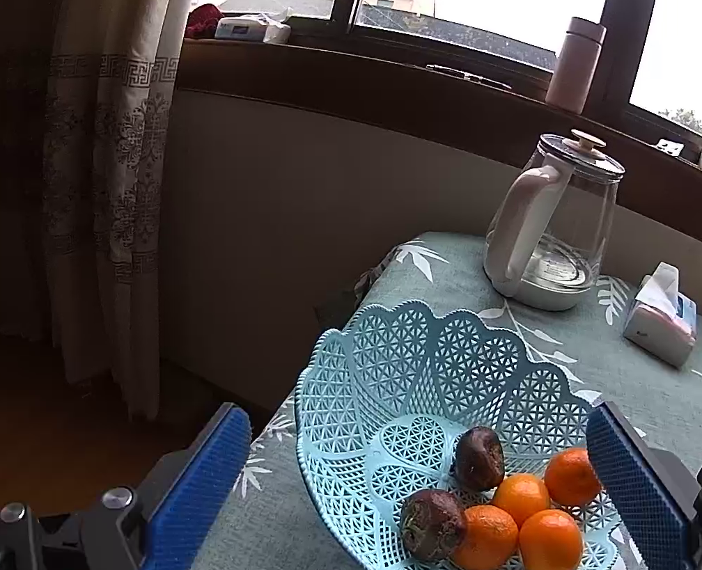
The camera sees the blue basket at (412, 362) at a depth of 0.297 m.
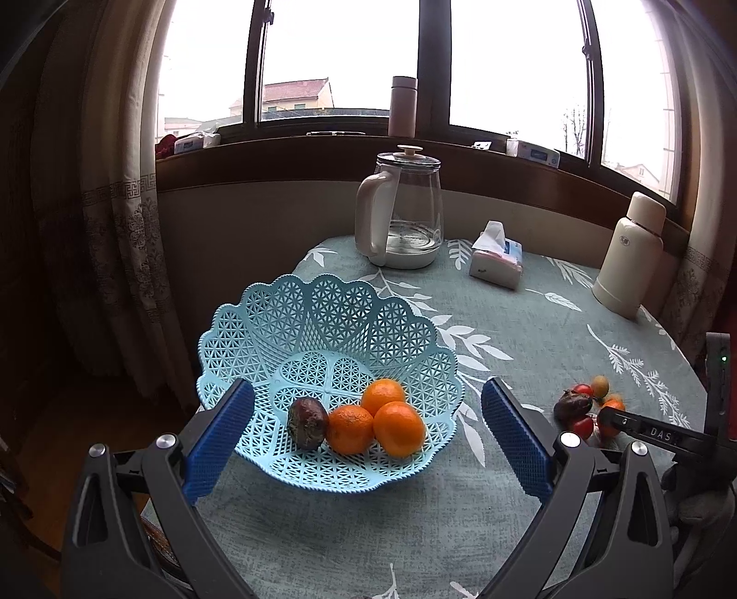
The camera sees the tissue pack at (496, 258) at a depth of 0.443 m.
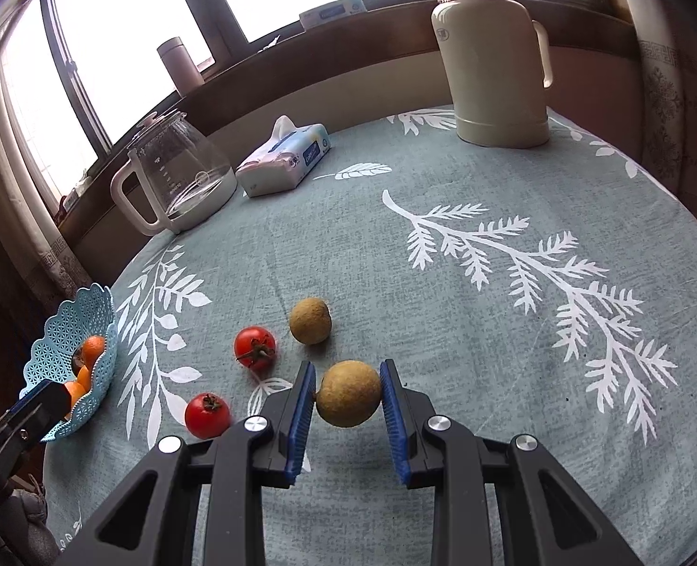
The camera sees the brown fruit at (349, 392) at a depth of 0.102 m.
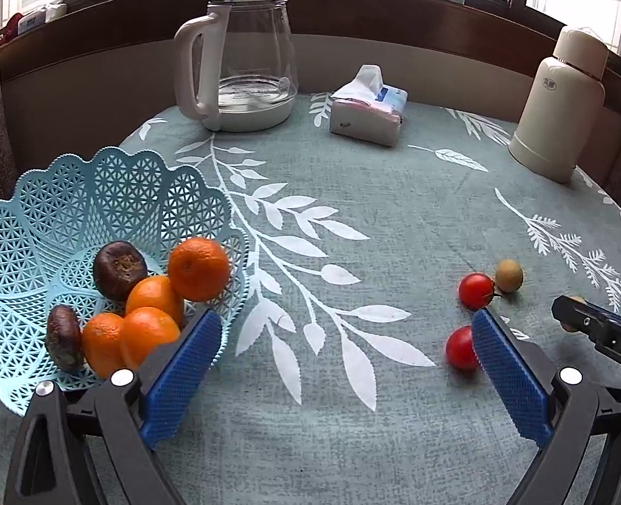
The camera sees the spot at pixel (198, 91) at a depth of 0.363 m.
